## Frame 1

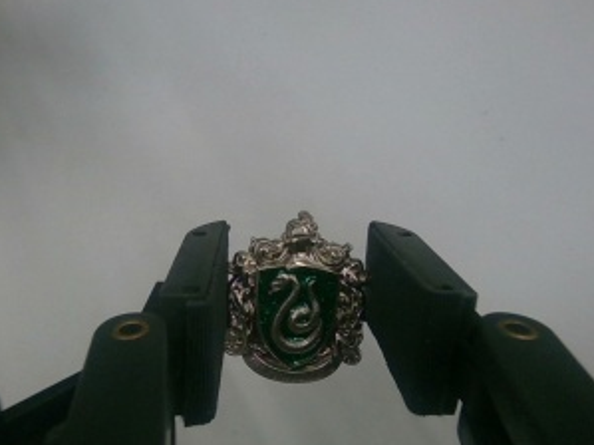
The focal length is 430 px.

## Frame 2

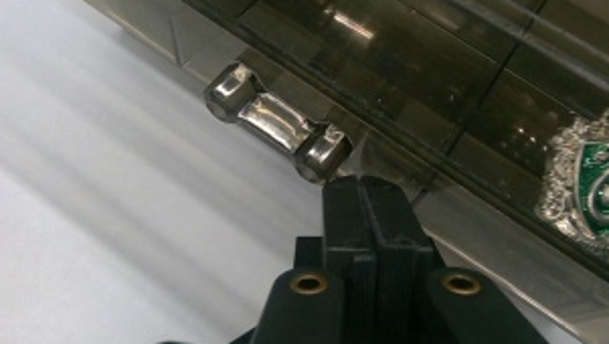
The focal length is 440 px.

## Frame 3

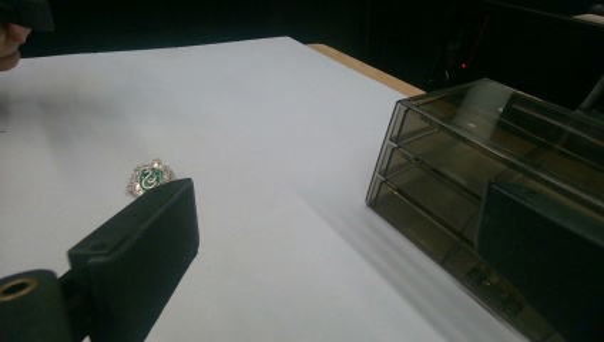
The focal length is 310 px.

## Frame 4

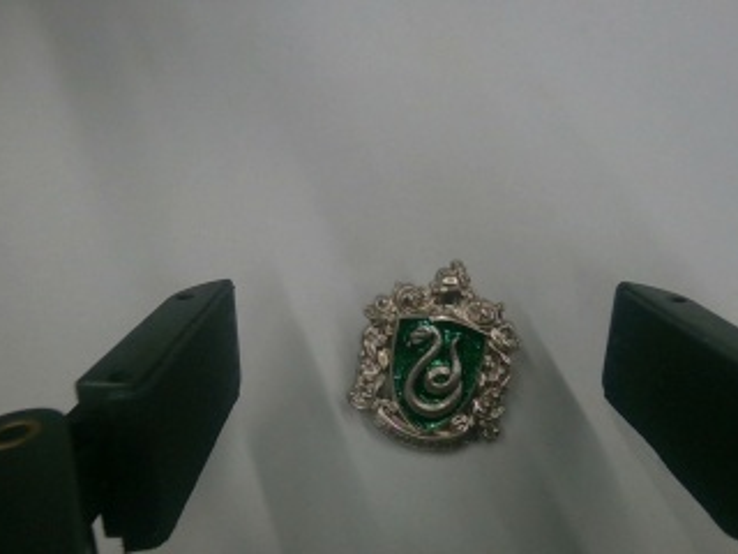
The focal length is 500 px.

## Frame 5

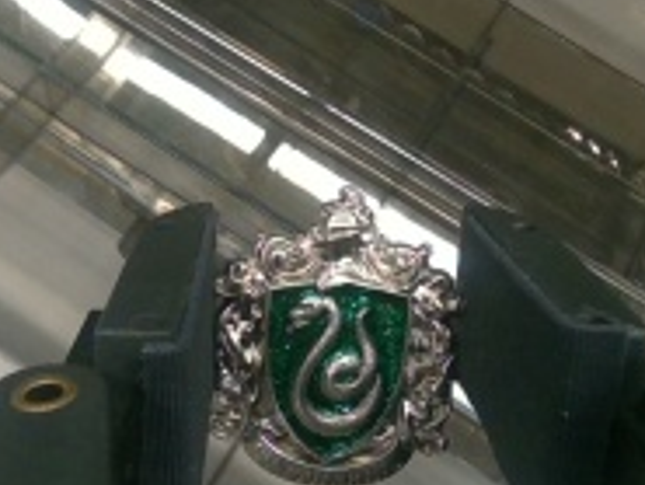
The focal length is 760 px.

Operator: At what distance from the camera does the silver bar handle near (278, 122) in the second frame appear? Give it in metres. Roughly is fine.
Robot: 0.10
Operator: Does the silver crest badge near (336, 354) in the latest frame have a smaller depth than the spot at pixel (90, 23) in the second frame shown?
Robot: Yes
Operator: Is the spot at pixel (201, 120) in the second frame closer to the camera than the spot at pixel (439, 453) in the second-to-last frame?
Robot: No
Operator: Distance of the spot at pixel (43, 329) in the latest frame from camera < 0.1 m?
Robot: No
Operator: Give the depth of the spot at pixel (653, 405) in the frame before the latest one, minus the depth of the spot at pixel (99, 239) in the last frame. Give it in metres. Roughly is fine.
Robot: -0.15
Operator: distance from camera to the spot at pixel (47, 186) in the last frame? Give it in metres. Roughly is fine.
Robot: 0.23
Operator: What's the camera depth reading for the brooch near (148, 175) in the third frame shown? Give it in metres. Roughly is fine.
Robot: 0.27
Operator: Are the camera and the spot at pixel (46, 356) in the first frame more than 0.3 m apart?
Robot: No
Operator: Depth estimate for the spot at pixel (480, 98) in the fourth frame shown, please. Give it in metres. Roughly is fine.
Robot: 0.15
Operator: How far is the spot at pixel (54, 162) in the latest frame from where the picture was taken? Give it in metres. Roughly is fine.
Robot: 0.21
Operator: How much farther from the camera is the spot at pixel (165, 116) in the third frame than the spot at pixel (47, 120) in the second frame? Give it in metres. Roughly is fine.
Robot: 0.19
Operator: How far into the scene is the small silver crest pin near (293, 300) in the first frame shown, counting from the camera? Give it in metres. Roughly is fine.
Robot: 0.08
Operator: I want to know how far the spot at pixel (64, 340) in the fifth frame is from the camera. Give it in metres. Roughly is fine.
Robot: 0.21
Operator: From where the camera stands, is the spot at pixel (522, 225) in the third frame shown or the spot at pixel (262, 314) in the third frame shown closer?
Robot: spot at pixel (522, 225) in the third frame shown
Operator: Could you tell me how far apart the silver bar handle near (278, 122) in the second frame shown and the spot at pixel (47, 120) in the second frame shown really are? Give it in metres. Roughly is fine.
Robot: 0.14
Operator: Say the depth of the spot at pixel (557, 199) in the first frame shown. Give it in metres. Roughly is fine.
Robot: 0.23
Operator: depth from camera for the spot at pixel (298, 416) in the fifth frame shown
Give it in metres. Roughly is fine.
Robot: 0.09
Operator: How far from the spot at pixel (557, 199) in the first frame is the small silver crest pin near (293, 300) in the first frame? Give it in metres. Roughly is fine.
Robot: 0.20
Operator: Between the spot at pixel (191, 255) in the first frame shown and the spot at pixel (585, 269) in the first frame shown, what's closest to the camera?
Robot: spot at pixel (191, 255) in the first frame shown
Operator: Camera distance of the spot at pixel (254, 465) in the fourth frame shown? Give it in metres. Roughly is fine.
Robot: 0.11
